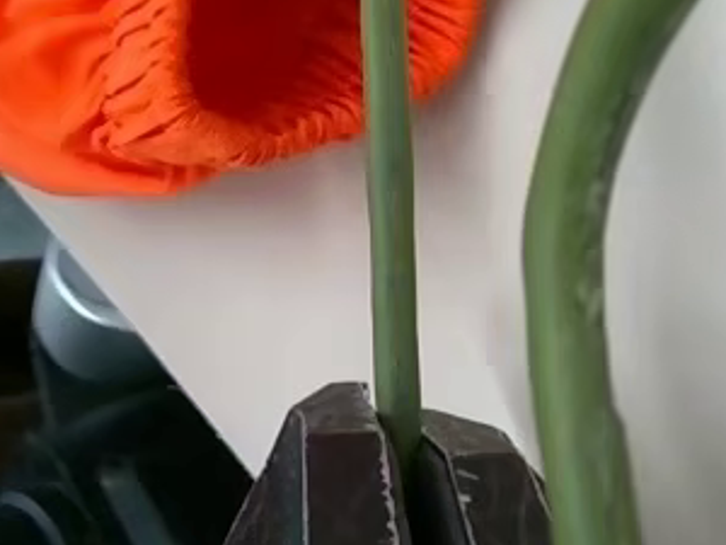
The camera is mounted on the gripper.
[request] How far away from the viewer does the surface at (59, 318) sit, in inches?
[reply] Looks like 15.8 inches.
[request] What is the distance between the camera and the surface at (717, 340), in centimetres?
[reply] It's 12.7 centimetres away.
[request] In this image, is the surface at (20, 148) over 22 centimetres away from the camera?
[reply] No.
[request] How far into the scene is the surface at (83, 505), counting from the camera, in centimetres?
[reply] I'd say 31.2 centimetres.
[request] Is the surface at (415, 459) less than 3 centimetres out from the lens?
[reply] No.
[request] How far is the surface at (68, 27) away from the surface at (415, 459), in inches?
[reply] Roughly 3.9 inches.
